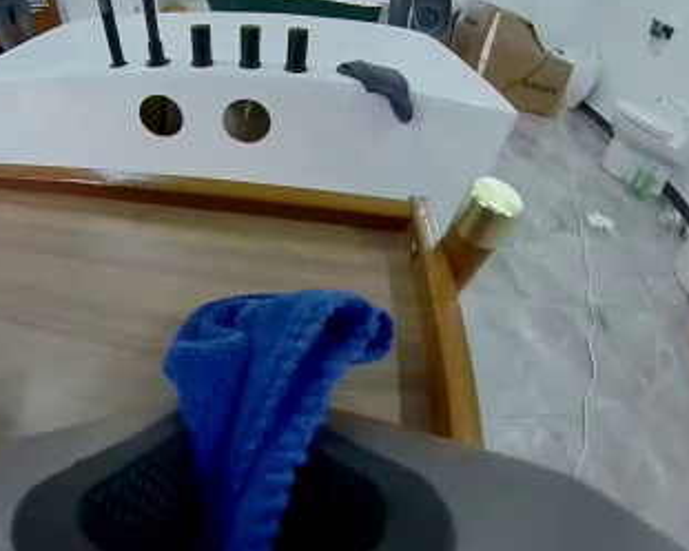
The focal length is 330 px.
- Estimate how far from the lens the blue cloth seen at 253,386 is. Roughly is fine. Answer in a sentence.
- The distance from the camera to the blue cloth seen at 253,386 is 3 inches.
- Not the pixel distance, the real one: how far is pixel 136,113 from pixel 348,476? Roughly is fine. Answer in a sentence.
- Pixel 348,476 lies at a distance from pixel 136,113 of about 32 inches.
- Please determine whether pixel 461,153 is closer to the camera than pixel 348,476.
- No
- How far does pixel 96,377 lie from the point of view of this shot? Roughly is fine. Answer in a sentence.
- In this image, the depth of pixel 96,377 is roughly 4 inches.
- Seen from the camera, which is farther off, pixel 136,113 or pixel 488,56? Answer in a sentence.
- In terms of distance to the camera, between pixel 136,113 and pixel 488,56 the larger belongs to pixel 488,56.
